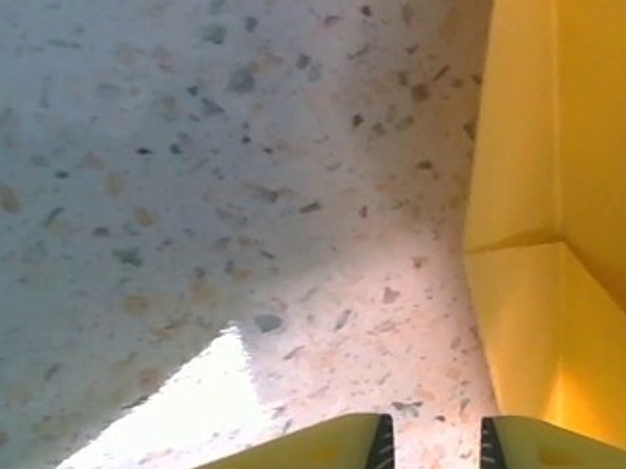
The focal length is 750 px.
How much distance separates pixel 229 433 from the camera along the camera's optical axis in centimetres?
11.3

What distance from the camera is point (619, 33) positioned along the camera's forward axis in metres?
0.11

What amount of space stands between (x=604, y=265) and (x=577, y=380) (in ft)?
0.09

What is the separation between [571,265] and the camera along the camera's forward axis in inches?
5.30

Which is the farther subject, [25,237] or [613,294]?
[613,294]

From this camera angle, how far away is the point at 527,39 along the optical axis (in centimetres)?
11.6

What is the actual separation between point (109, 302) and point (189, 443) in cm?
2.6

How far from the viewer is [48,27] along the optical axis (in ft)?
0.28

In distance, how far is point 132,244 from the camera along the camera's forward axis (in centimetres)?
9.7

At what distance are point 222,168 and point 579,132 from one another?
0.06m

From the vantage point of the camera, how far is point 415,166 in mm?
115

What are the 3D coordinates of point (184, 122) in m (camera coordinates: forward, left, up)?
(0.095, 0.016, 0.014)

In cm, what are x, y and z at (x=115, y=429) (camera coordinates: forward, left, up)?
(10.4, 2.5, -2.5)

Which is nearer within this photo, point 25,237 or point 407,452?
point 25,237

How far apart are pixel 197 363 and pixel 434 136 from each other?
1.90 inches

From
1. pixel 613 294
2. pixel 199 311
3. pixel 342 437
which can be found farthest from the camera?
pixel 613 294

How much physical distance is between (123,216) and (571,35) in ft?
0.25

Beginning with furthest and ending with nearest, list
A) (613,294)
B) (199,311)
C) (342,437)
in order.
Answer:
1. (613,294)
2. (199,311)
3. (342,437)

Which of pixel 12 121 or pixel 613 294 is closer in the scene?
pixel 12 121

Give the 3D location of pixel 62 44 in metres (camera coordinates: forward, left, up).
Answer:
(0.085, 0.027, 0.021)

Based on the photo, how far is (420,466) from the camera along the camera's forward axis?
13.7cm

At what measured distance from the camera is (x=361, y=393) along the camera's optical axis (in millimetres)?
124
